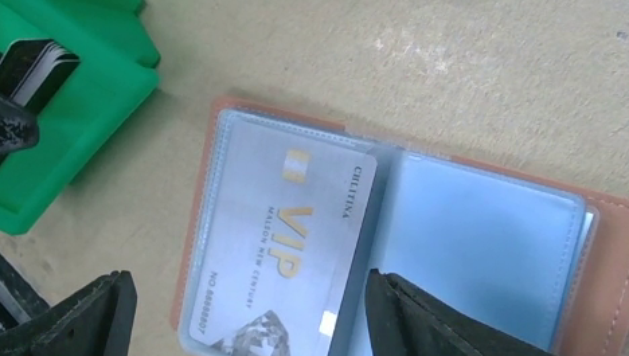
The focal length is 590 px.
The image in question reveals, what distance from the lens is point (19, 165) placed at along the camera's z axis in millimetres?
259

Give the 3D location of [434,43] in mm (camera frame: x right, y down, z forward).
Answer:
(40, -46, 201)

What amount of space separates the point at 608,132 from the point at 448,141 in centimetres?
4.7

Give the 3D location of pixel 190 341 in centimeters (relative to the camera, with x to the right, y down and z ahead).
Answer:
(-4.8, 6.3, 22.3)

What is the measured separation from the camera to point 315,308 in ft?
0.673

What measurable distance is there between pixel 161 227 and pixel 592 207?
178mm

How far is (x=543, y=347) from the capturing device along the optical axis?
0.558 feet

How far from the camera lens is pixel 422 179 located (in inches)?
7.40

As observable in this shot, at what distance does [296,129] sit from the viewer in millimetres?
204

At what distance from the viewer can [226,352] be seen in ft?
0.713

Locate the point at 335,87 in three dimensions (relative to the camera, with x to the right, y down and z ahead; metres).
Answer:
(0.007, -0.034, 0.220)

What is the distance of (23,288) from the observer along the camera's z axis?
0.323 m

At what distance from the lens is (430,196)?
187 mm

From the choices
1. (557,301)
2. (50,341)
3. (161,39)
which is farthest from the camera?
(161,39)

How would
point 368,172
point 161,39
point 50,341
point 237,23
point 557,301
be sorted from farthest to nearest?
point 161,39 → point 237,23 → point 368,172 → point 557,301 → point 50,341

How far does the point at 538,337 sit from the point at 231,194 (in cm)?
10.9

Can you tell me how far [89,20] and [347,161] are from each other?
0.408 ft

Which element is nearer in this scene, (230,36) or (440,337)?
(440,337)

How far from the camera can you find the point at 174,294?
26.4 centimetres

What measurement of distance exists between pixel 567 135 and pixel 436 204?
0.144 feet

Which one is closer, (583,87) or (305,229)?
(583,87)
